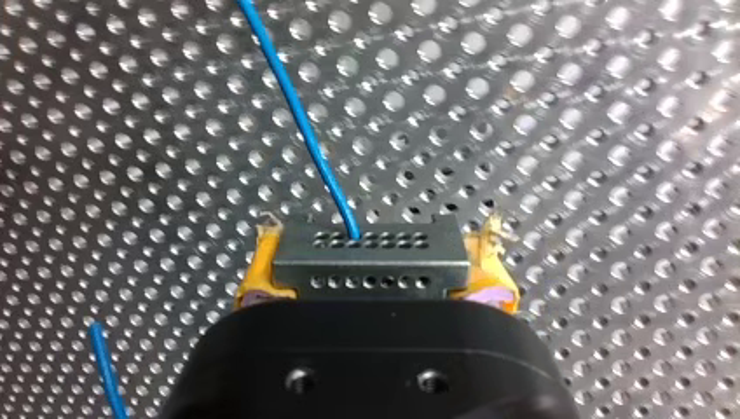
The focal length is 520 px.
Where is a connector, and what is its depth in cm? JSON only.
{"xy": [372, 273], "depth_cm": 11.4}
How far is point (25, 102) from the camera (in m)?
0.308
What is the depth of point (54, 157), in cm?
32.0
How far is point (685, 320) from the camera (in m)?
0.266
